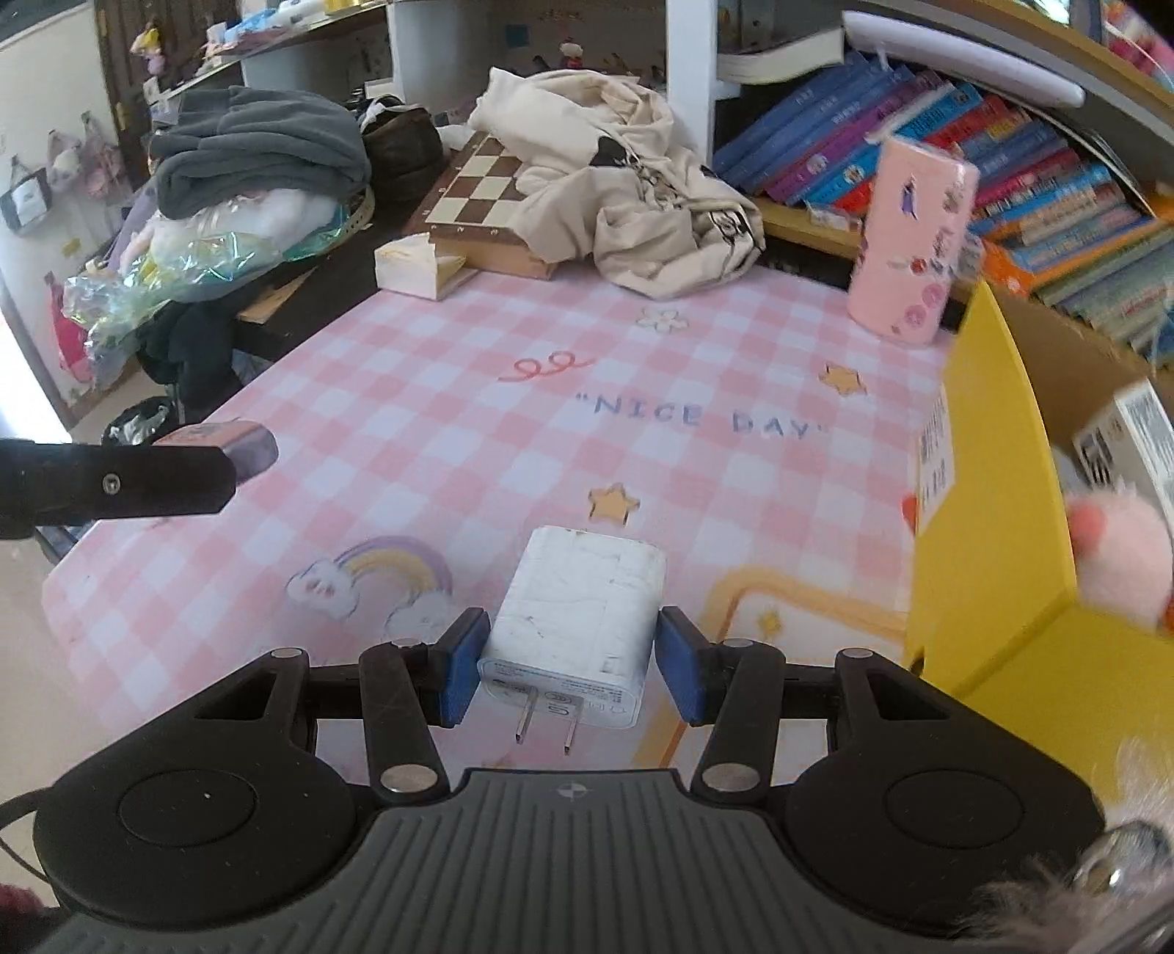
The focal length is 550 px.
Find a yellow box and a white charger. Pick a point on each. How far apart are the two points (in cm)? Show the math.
Yellow box: at (984, 514), depth ≈ 16.3 cm
White charger: at (579, 624), depth ≈ 12.7 cm
Difference in the image plane ≈ 15.6 cm
Depth difference = 16.3 - 12.7 = 3.6 cm
Total distance = √(difference in the image plane² + depth difference²) = √(15.6² + 3.6²) = 16.0 cm
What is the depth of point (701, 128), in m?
0.399
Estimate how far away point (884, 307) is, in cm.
36.2
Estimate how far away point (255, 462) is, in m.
0.137
